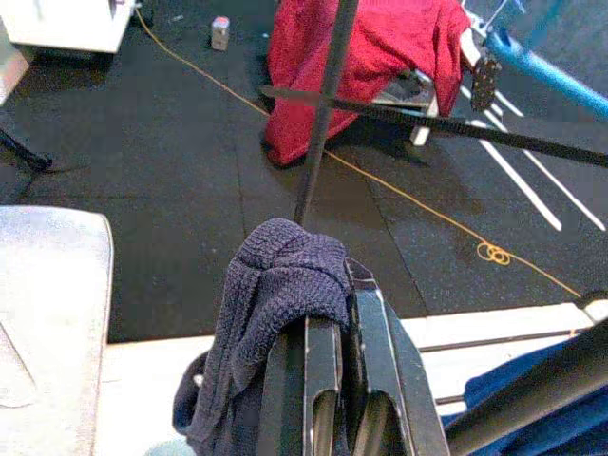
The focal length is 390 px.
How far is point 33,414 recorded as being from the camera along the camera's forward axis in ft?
1.299

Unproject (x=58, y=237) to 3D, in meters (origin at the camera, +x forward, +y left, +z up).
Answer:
(0.554, 0.359, -0.014)

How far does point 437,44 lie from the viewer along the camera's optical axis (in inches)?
47.29

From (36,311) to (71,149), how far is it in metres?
0.867

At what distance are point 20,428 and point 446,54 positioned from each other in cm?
130.8

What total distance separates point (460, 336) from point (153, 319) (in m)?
0.761

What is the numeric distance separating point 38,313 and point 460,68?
4.091 ft

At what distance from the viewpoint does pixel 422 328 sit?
1.008m

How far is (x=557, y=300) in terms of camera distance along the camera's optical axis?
116.9cm

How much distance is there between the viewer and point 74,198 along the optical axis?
1.043 m

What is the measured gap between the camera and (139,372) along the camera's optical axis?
0.779 m

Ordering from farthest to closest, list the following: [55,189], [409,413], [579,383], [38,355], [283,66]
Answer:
1. [283,66]
2. [55,189]
3. [38,355]
4. [579,383]
5. [409,413]

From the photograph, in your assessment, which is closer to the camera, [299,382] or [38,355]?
[299,382]

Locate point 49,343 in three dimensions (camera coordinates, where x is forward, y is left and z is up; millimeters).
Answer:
(448, 300, -135)

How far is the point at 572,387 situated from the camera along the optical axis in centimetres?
14.2

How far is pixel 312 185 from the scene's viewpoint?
18.71 inches

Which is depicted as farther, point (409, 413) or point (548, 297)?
point (548, 297)

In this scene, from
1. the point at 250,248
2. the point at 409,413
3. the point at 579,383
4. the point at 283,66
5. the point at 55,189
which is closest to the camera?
the point at 409,413

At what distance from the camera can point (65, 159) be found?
44.73 inches

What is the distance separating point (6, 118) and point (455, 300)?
1.259 meters

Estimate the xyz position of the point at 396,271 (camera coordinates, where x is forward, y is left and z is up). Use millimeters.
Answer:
(1122, -256, -128)

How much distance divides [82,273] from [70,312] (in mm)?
64

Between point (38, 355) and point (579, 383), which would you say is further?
point (38, 355)
